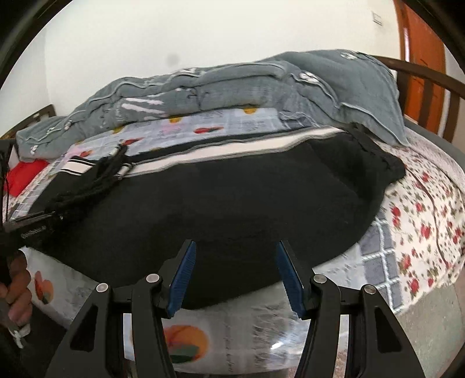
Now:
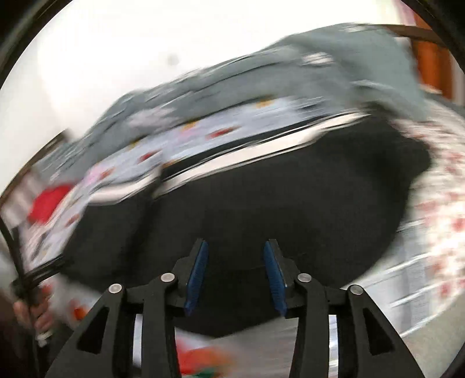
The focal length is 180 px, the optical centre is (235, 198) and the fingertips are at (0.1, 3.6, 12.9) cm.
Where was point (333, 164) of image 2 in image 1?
[312, 167]
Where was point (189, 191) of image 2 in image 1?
[172, 176]
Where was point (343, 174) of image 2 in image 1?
[321, 176]
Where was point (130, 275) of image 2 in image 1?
[103, 253]
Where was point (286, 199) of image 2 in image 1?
[267, 191]
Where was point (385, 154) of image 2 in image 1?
[363, 163]
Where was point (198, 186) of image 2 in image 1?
[182, 172]
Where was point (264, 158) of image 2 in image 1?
[249, 155]
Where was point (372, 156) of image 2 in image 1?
[350, 165]
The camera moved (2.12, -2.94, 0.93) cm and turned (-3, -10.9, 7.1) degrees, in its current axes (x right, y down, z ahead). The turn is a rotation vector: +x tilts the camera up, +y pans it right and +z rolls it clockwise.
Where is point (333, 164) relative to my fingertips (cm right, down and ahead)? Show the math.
In image 1: (312, 167)
Lens distortion: significant, but it mostly cancels in the depth
With the camera's turn undone = (312, 167) rotated by (3, 10.9, -7.1) degrees = (352, 141)
Disparity in y = 141 − 164 = -23 px
Pixels from centre = 141 − 198 = -57 px
Depth = (focal length × move down − pixels from centre × move ahead) / disparity = (180 × (-2.94) − (-57) × 0.93) / (-23) = (-529.2 − (-53.01)) / (-23) = -476.19 / (-23) = 20.7 cm
Right of the camera ≈ 12.7 cm
Down from the camera ≈ -4.4 cm
Offset = (right, down, depth) − fingertips = (12.7, -4.4, 20.7) − (0.1, 3.6, 12.9) = (12.6, -8.0, 7.8) cm
Is that point where the fingertips would close? no
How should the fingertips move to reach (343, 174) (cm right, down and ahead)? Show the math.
In image 1: (321, 176)
Lens distortion: significant, but it mostly cancels in the depth
With the camera's turn undone = (321, 176) rotated by (3, 10.9, -7.1) degrees = (364, 149)
Disparity in y = 149 − 174 = -25 px
Pixels from centre = 149 − 198 = -49 px
Depth = (focal length × move down − pixels from centre × move ahead) / disparity = (180 × (-2.94) − (-49) × 0.93) / (-25) = (-529.2 − (-45.57)) / (-25) = -483.63 / (-25) = 19.3 cm
Right of the camera ≈ 13.3 cm
Down from the camera ≈ -3.0 cm
Offset = (right, down, depth) − fingertips = (13.3, -3.0, 19.3) − (0.1, 3.6, 12.9) = (13.2, -6.6, 6.4) cm
Is that point where the fingertips would close? no
